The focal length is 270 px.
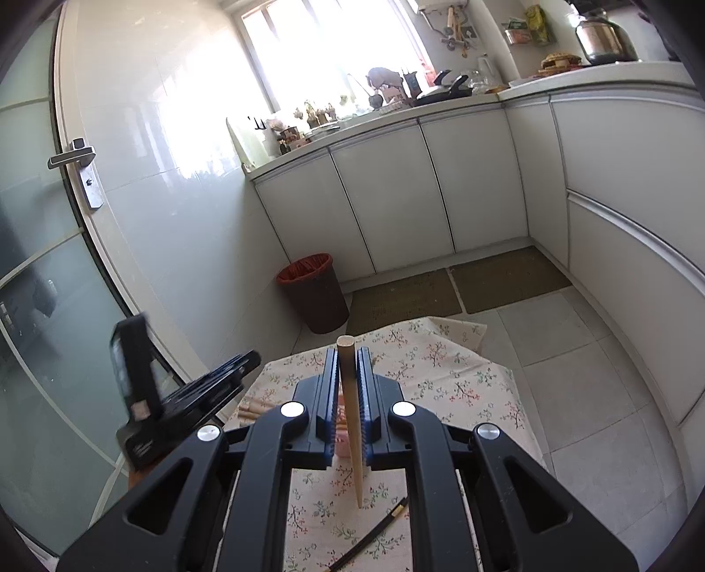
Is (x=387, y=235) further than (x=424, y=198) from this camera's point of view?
Yes

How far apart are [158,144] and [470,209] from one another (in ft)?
4.175

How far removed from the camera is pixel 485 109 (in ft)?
2.782

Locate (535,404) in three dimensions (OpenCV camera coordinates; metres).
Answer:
(0.505, 0.307, 0.555)

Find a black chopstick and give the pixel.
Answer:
[368,538]

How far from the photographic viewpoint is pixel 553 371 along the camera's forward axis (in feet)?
1.974

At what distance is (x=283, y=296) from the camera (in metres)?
1.248

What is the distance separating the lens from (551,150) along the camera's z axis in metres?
0.635

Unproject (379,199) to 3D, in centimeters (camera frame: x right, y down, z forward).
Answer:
(13.8, -40.5, 114.8)

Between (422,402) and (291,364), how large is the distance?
360mm

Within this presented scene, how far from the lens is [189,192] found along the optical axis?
2.538ft

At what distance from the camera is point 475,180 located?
1.027 m

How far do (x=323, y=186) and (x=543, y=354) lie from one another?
1091mm

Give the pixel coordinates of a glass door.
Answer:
(44, 264)

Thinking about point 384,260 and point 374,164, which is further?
point 384,260

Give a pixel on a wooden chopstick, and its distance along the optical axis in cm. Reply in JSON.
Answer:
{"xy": [353, 423], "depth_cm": 13.1}

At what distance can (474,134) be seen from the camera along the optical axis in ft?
3.023

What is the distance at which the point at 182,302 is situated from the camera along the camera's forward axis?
0.688 m

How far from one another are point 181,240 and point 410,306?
92.9cm
